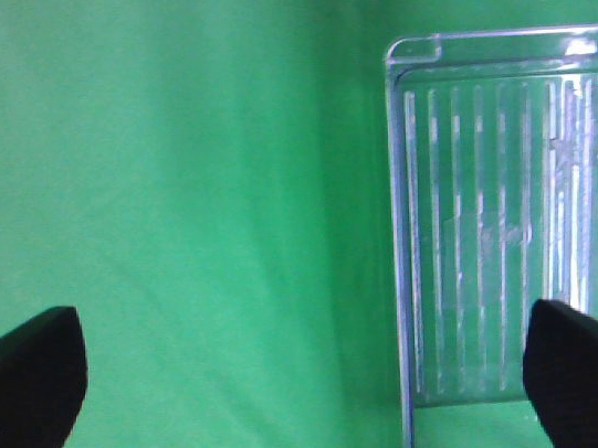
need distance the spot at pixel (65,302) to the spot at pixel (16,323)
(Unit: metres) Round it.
0.03m
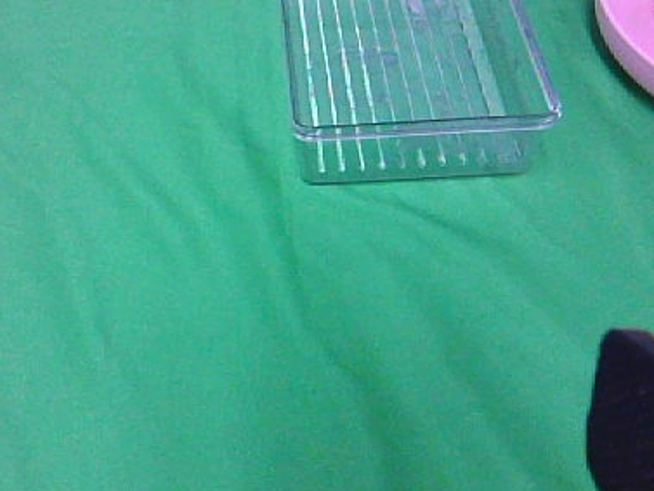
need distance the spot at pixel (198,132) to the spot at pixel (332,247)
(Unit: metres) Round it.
0.11m
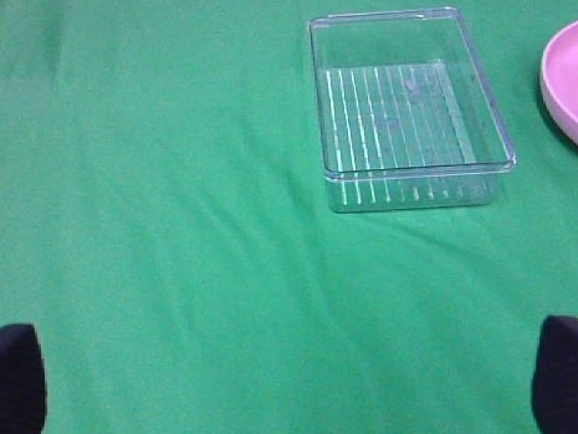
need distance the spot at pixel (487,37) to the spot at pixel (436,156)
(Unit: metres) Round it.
0.17m
